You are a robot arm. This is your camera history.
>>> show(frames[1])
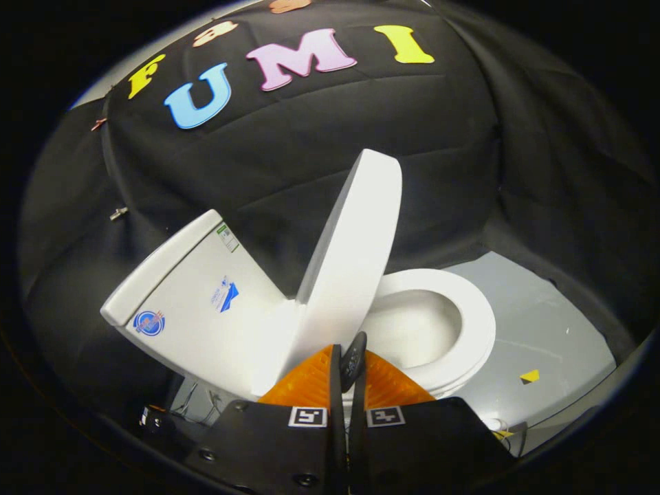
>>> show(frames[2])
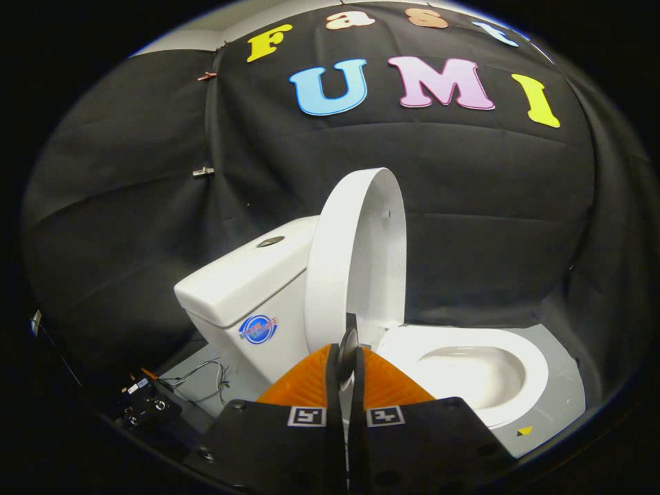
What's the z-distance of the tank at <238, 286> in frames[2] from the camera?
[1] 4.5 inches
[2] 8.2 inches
[2] 8.2 inches
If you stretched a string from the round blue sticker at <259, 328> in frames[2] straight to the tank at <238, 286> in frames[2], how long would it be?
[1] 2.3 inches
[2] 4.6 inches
[1] 2.3 inches
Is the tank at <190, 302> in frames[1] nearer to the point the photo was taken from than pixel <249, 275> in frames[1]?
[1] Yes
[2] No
[1] Yes
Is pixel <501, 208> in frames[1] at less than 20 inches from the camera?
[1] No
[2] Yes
[1] No
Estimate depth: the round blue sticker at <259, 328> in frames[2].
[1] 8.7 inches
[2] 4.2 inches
[1] 8.7 inches
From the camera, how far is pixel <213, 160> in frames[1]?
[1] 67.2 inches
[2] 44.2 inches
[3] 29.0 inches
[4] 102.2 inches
[3] 29.0 inches
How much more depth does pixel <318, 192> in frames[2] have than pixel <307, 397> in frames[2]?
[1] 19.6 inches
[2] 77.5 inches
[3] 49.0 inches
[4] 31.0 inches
[4] 31.0 inches
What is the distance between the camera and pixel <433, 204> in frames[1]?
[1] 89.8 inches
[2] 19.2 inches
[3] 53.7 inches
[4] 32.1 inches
[4] 32.1 inches
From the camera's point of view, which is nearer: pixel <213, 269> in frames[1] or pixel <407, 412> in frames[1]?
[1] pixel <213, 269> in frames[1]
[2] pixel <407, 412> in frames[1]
[2] pixel <407, 412> in frames[1]
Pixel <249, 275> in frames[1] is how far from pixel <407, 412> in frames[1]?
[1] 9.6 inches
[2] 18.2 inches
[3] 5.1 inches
[2] 18.2 inches
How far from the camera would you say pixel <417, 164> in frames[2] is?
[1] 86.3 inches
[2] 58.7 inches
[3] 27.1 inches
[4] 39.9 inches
[3] 27.1 inches
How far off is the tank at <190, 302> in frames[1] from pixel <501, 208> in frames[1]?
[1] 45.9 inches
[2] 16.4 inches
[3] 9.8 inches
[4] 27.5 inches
[1] 45.9 inches
